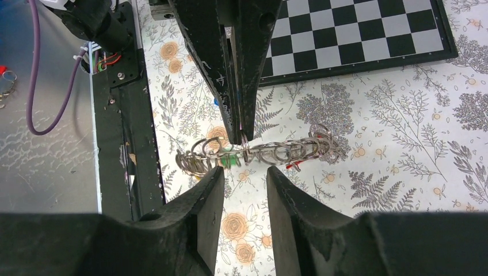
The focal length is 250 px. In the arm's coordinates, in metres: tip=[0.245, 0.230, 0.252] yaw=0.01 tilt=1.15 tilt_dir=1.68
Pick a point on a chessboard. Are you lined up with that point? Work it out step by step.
Chessboard: at (338, 37)
Where the gripper would land if lowered straight down: (282, 194)
Error right in the image ≈ 0.100 m
Error up in the image ≈ 0.244 m
Image right, in the arm's axes = (cos(yaw), sin(yaw)) = (cos(0.01), sin(0.01)) = (1.000, 0.010)
Image up, in the arm's axes = (-sin(yaw), cos(yaw)) = (-0.010, 1.000)
Move = error right · image right + error up · image up = 0.100 · (1.000, 0.010) + 0.244 · (-0.010, 1.000) = (0.098, 0.245) m
Target = tip + move = (0.245, 0.230) + (0.098, 0.245) = (0.343, 0.475) m
Distance to move = √(0.098² + 0.245²) = 0.264 m
Lined up (within 0.02 m)? 0.264 ≥ 0.02, so no
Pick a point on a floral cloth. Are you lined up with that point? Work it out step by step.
Floral cloth: at (404, 114)
Where the gripper would land if lowered straight down: (282, 194)
Error right in the image ≈ 0.185 m
Error up in the image ≈ 0.113 m
Image right, in the arm's axes = (cos(yaw), sin(yaw)) = (cos(0.01), sin(0.01)) = (1.000, 0.010)
Image up, in the arm's axes = (-sin(yaw), cos(yaw)) = (-0.010, 1.000)
Move = error right · image right + error up · image up = 0.185 · (1.000, 0.010) + 0.113 · (-0.010, 1.000) = (0.184, 0.115) m
Target = tip + move = (0.245, 0.230) + (0.184, 0.115) = (0.429, 0.345) m
Distance to move = √(0.184² + 0.115²) = 0.217 m
Lined up (within 0.02 m)? 0.217 ≥ 0.02, so no
